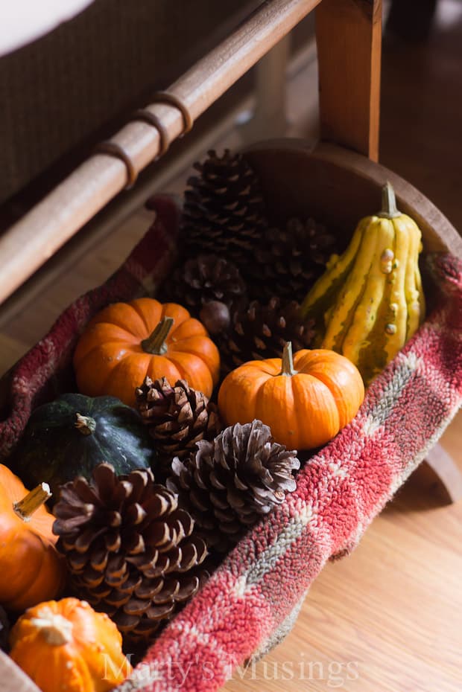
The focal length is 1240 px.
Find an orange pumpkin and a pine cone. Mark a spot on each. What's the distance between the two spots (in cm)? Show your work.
Orange pumpkin: pixel (144, 350), depth ≈ 82.5 cm
Pine cone: pixel (129, 548), depth ≈ 68.8 cm
Difference in the image plane ≈ 11.0 cm
Depth difference = 82.5 − 68.8 = 13.7 cm
Straight-line distance = √(difference in the image plane² + depth difference²) = √(11.0² + 13.7²) = 17.6 cm
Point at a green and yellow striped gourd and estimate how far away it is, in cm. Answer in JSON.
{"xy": [371, 291], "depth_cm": 84.5}
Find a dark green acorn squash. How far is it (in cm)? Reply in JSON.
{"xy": [81, 440], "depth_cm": 75.6}
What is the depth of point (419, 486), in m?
0.99
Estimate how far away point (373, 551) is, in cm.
95.3
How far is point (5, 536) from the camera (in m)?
0.69
